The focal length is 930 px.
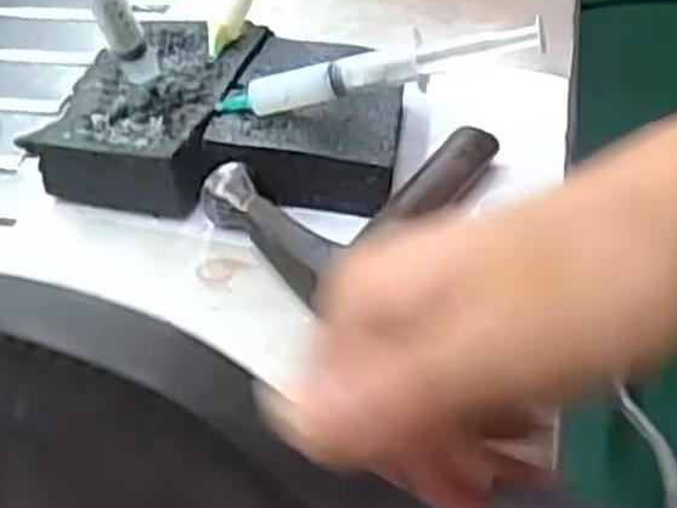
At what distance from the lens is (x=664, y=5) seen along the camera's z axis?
207.0 centimetres

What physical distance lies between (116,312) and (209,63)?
0.853 ft

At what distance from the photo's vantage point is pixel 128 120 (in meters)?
0.44

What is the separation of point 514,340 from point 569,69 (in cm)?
32.9

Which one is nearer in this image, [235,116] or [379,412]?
[379,412]

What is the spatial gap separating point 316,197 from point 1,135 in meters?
0.28

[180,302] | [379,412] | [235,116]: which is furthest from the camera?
[235,116]

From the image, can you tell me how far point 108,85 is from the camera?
0.46 meters

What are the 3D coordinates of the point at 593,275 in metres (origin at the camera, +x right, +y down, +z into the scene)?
(0.061, 0.005, 0.227)

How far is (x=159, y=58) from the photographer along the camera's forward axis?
1.596 feet

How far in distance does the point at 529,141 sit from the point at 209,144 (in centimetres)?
19.0

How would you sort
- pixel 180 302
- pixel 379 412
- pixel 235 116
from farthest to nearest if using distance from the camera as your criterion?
pixel 235 116, pixel 180 302, pixel 379 412

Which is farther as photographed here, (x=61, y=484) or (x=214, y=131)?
(x=214, y=131)

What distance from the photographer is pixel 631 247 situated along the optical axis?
232mm

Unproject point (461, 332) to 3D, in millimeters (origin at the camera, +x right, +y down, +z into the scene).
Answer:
(29, 19, 221)

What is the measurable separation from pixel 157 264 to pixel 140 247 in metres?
0.02

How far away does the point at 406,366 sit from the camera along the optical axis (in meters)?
0.22

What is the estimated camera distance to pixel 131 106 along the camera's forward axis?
449 mm

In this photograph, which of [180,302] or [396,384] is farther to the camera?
[180,302]

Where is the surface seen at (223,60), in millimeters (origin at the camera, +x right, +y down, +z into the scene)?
(-59, -98, 470)

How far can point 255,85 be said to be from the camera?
428mm

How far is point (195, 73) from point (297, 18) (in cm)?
11.9

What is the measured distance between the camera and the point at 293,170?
0.42m
